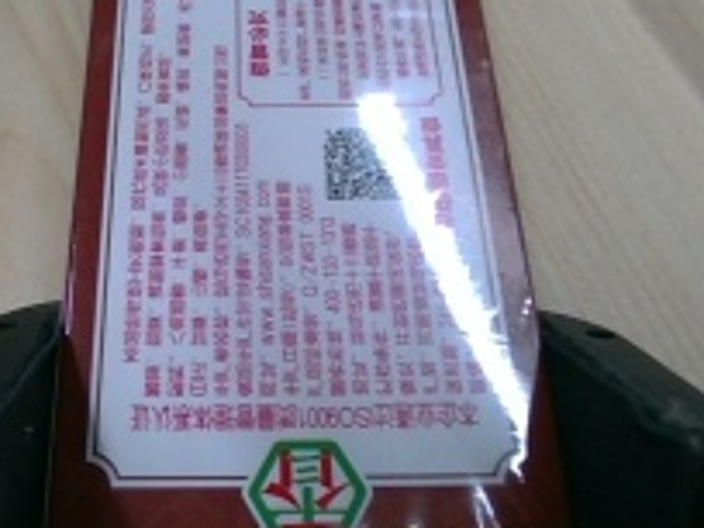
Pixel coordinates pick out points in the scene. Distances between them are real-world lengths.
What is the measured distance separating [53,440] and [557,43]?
0.384 ft

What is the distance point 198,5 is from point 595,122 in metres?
0.08

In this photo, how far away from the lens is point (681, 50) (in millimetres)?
152

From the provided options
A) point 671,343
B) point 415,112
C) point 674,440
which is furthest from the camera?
point 671,343

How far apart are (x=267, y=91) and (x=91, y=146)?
0.02 m

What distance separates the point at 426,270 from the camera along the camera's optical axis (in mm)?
88

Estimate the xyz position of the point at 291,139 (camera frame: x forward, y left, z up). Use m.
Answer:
(0.092, 0.008, 0.015)

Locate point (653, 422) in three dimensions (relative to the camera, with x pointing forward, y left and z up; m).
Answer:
(0.071, -0.026, -0.014)

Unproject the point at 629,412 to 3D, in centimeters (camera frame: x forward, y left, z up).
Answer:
(7.4, -2.5, -1.4)

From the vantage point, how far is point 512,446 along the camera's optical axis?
0.08 metres

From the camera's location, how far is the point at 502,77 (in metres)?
0.14

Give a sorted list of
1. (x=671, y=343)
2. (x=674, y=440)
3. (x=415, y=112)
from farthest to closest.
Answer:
(x=671, y=343) → (x=415, y=112) → (x=674, y=440)

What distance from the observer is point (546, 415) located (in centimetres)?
8.4

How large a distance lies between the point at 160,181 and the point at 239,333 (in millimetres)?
21

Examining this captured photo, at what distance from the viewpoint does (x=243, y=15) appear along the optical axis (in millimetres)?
99

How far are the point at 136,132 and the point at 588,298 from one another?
0.08m

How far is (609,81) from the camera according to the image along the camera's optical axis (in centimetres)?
14.7

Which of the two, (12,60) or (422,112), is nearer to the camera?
(422,112)

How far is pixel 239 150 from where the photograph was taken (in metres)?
0.09

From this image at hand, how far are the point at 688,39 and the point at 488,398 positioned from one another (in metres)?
0.10

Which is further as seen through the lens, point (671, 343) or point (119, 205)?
point (671, 343)

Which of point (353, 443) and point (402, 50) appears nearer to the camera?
point (353, 443)

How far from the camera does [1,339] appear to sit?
0.07 metres
